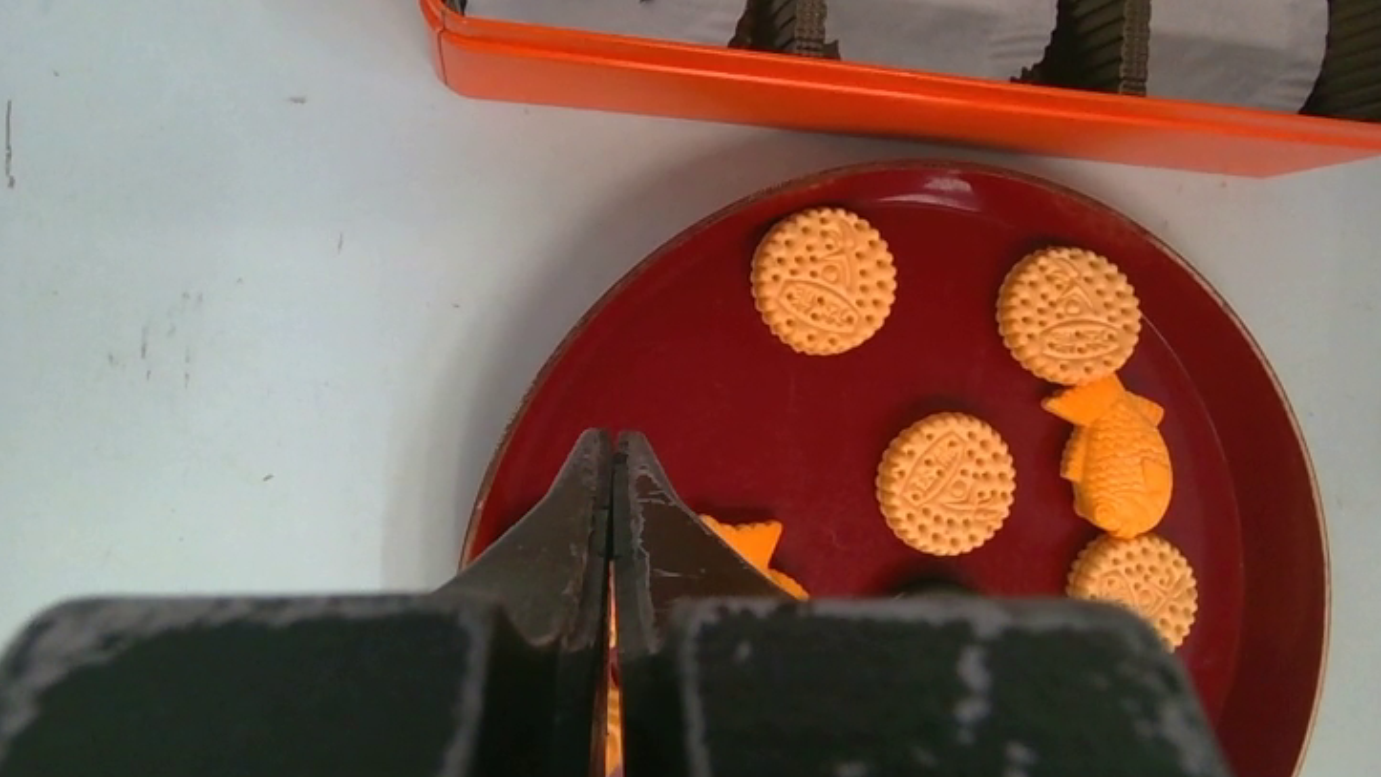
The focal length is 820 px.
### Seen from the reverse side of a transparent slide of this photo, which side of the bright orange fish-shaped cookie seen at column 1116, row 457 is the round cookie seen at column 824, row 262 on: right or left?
Right.

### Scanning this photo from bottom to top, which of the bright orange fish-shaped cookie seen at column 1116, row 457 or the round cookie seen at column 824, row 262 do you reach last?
The round cookie.

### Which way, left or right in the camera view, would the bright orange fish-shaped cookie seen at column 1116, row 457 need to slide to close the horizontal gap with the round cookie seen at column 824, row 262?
Left.

